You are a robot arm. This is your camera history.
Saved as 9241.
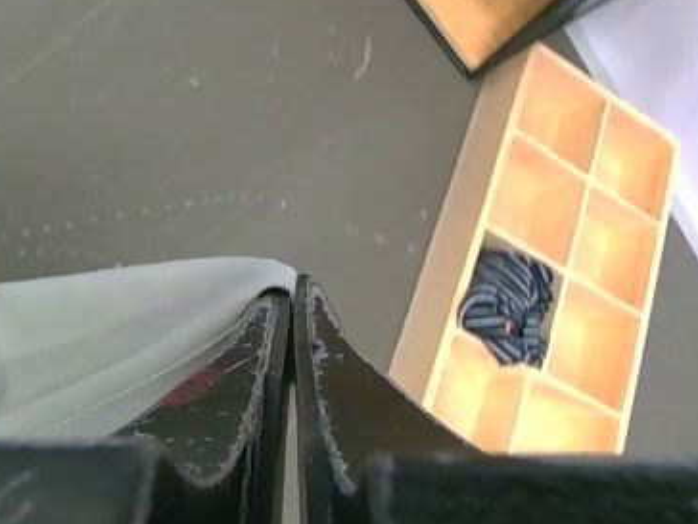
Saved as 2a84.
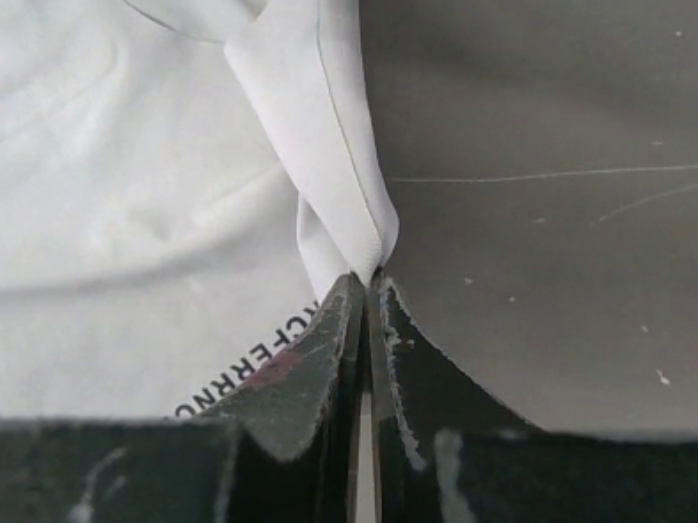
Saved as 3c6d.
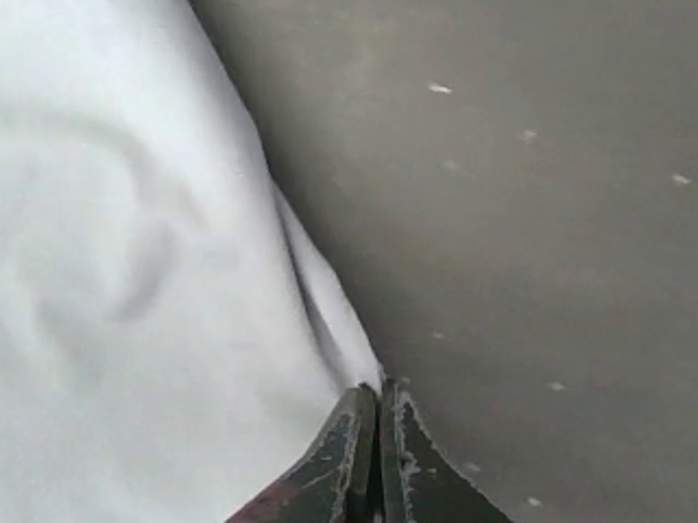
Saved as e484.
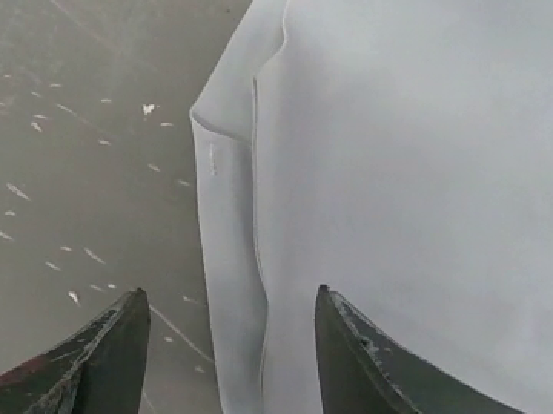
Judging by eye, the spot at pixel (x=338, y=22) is 15.2 centimetres from the camera.
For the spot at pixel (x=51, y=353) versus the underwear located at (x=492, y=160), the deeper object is the underwear located at (x=492, y=160).
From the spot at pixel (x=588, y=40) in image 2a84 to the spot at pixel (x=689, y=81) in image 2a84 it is 3.7 centimetres.
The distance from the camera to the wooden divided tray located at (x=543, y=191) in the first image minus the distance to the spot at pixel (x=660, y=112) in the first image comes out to -8.9 centimetres.
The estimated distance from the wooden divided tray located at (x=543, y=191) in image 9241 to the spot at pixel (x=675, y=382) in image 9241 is 21.1 centimetres.
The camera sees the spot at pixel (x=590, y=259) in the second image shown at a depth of 23.3 centimetres.
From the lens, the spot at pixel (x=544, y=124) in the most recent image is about 16.2 centimetres away.
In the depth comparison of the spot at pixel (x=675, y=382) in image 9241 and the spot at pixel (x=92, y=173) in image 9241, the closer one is the spot at pixel (x=92, y=173) in image 9241.
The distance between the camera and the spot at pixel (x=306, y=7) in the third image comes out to 16.1 centimetres.
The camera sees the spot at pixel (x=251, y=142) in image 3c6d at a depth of 16.4 centimetres.
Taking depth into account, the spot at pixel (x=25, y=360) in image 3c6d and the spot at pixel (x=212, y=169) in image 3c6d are 6.1 centimetres apart.
